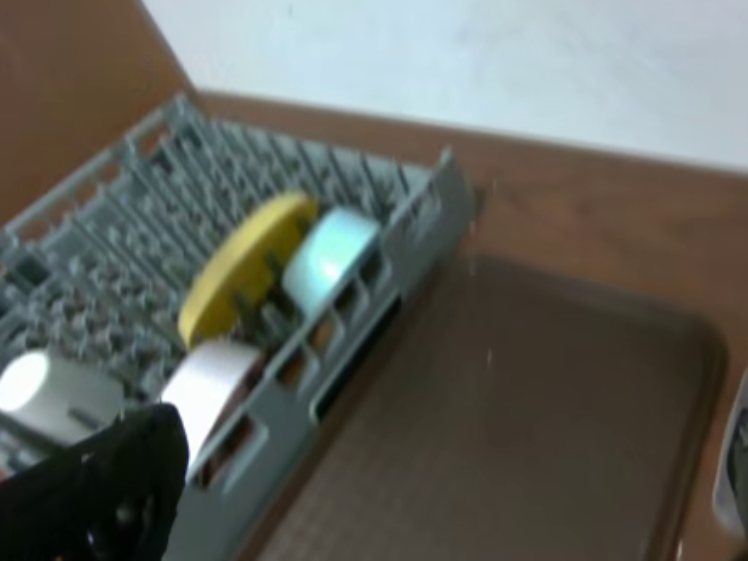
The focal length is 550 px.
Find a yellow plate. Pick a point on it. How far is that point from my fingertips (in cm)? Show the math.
Where the fingertips would meet: pixel (449, 455), depth ~ 9.5 cm
Yellow plate: pixel (238, 272), depth ~ 46.9 cm
Forward = object depth - fingertip depth = 46.9 - 9.5 = 37.4 cm
Right of the fingertips ~ -18.0 cm
Down from the fingertips ~ -1.7 cm
Total distance = sqrt(forward**2 + right**2 + down**2) = sqrt(37.4**2 + (-18.0)**2 + (-1.7)**2) = 41.5 cm
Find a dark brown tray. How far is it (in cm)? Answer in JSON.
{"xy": [510, 447], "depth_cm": 46.4}
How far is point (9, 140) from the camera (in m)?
0.812
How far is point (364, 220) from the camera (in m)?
0.540
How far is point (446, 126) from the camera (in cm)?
80.2
